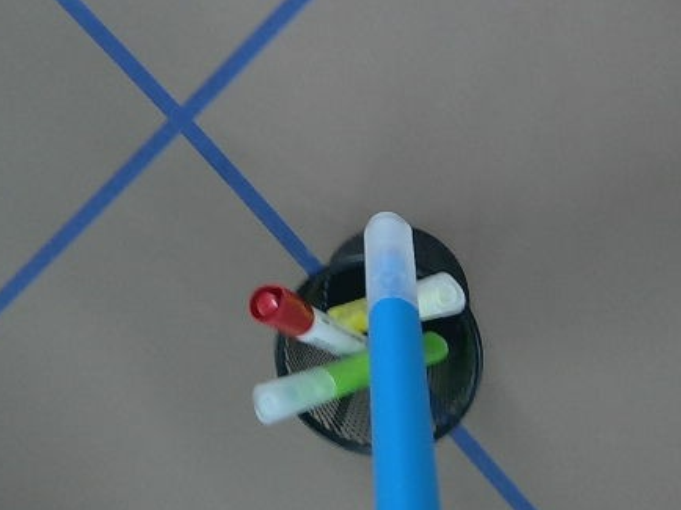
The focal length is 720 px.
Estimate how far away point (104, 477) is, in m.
0.448
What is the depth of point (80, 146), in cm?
41.6
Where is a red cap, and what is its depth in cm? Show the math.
Position in the image: (276, 306)
Edge pixels: (273, 327), (291, 291)
Apparent size = sqrt((291 - 273)^2 + (327 - 291)^2) = 40 px
Real size ≈ 1.5 cm
Distance = focal length * real size / apparent size = 720 * 1.5 / 40 = 27.0 cm
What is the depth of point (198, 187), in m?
0.411
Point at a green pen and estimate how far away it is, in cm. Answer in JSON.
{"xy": [289, 396], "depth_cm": 30.4}
